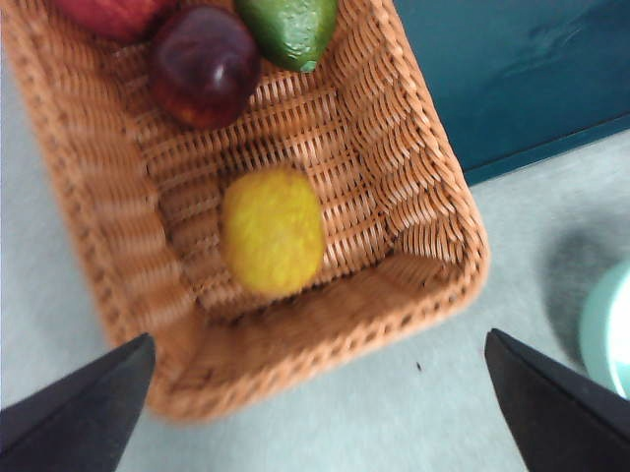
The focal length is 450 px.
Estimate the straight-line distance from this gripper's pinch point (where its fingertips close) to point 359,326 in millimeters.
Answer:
106

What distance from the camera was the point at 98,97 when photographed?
0.26m

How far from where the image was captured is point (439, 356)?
0.29 m

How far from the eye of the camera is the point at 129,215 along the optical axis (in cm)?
24.5

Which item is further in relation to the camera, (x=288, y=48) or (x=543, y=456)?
(x=288, y=48)

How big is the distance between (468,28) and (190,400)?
30.6 centimetres

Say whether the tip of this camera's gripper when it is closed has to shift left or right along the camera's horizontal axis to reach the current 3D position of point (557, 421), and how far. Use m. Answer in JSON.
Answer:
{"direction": "right", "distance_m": 0.046}

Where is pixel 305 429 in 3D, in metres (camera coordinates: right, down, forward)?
(-0.011, 0.121, 0.280)

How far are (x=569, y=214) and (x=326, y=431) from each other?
22.5cm

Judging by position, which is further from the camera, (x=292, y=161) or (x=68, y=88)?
(x=292, y=161)

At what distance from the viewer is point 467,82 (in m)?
0.32

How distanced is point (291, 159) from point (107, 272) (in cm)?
13.0

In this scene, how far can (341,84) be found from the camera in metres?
0.29

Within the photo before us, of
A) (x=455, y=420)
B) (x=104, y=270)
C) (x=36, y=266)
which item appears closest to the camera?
(x=104, y=270)

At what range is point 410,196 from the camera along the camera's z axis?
10.31 inches

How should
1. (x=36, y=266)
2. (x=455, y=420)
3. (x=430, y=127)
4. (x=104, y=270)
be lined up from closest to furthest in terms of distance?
(x=104, y=270) → (x=430, y=127) → (x=36, y=266) → (x=455, y=420)

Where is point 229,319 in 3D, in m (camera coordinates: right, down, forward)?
(-0.057, 0.051, 0.277)

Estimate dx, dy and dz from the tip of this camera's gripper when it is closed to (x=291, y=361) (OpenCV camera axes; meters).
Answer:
(-0.016, 0.032, 0.097)

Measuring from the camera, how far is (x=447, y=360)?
295 mm

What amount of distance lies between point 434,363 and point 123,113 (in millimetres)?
252

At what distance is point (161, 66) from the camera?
0.775 ft

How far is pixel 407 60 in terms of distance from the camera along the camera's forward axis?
0.814 feet

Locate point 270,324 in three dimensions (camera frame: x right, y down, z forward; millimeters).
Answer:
(-31, 52, 262)

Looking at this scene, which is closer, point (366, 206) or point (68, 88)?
point (68, 88)

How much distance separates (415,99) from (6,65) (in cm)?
25.5

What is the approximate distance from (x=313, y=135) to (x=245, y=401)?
16.7cm

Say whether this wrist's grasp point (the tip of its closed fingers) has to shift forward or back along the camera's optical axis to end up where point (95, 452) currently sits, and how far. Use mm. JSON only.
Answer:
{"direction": "back", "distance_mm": 27}
